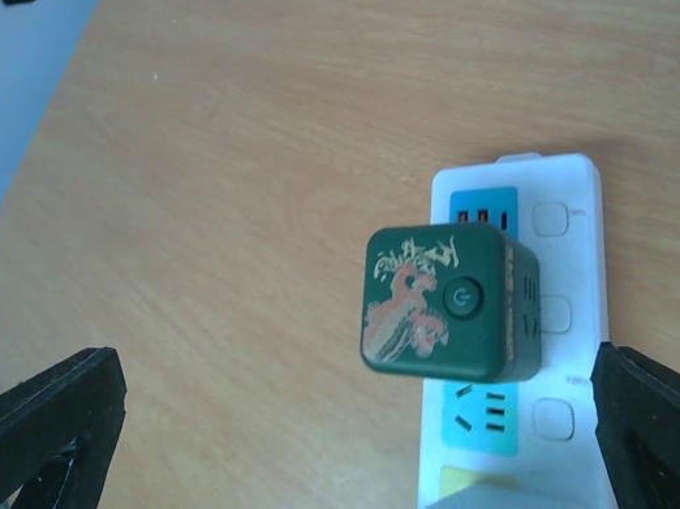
Name the horizontal side of the gripper, as seen in the picture, where the dark green plug is. right
In the camera image, which side of the teal outlet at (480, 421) is the hand on: right or left? left
Should the teal outlet go down or up in the frame in order to reach the dark green plug? up
